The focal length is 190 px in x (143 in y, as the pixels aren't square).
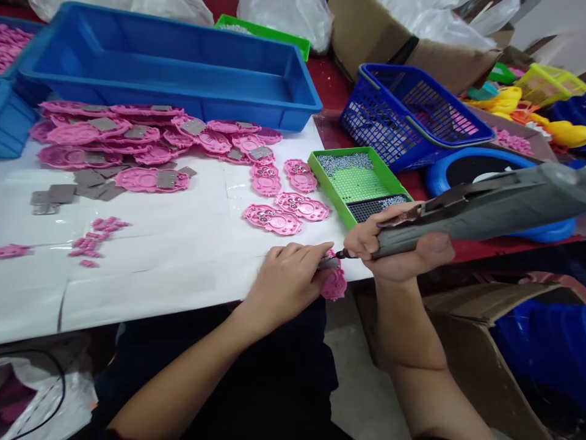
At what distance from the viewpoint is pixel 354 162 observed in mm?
407

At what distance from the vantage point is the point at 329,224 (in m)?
0.338

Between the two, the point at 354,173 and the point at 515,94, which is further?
the point at 515,94

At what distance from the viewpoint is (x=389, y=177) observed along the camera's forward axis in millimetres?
387

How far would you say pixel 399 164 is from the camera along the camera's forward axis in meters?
0.394

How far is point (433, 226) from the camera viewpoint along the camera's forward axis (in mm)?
138

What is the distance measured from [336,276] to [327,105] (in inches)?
21.56

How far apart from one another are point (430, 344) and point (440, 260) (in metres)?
0.237

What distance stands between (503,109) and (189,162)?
95.2 centimetres

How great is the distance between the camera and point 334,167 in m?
0.386

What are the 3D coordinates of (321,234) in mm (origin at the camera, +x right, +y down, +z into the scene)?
(47, 31, 322)

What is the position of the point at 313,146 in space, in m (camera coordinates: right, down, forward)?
(0.046, -0.211, 0.422)

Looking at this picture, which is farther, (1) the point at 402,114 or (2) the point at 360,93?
(2) the point at 360,93

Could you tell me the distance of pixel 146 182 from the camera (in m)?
0.289

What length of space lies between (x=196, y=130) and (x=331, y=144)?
27.4cm

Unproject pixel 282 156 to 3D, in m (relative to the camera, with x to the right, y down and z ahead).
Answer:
(-0.022, -0.167, 0.387)

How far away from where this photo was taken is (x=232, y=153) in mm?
341

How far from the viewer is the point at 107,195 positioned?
0.272 metres

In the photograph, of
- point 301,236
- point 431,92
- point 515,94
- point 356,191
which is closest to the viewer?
point 301,236

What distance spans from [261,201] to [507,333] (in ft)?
2.614

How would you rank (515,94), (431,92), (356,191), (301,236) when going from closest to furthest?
(301,236) < (356,191) < (431,92) < (515,94)

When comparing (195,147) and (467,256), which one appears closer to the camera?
(195,147)

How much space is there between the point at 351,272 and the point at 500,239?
1.276 feet
